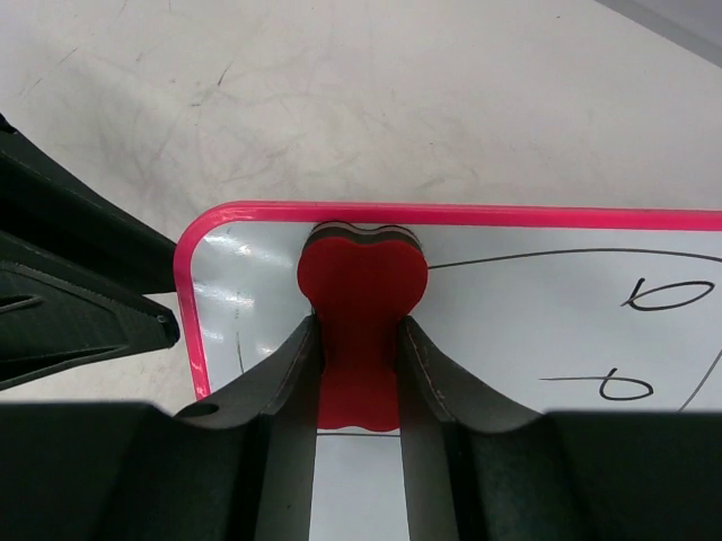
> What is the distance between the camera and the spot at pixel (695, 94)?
Approx. 34.8 centimetres.
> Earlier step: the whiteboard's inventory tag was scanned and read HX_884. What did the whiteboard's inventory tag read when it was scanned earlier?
The inventory tag read HX_884.
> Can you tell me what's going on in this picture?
A black gripper holds a red bone-shaped eraser against a pink-framed whiteboard with black marker lines on it, which lies on a scuffed pale surface.
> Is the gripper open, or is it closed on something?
The gripper is closed on a red object.
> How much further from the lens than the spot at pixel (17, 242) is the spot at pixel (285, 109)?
Approx. 23.4 centimetres.
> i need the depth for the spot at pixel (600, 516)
Approx. 3.0 centimetres.
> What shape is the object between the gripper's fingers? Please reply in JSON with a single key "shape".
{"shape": "bone"}
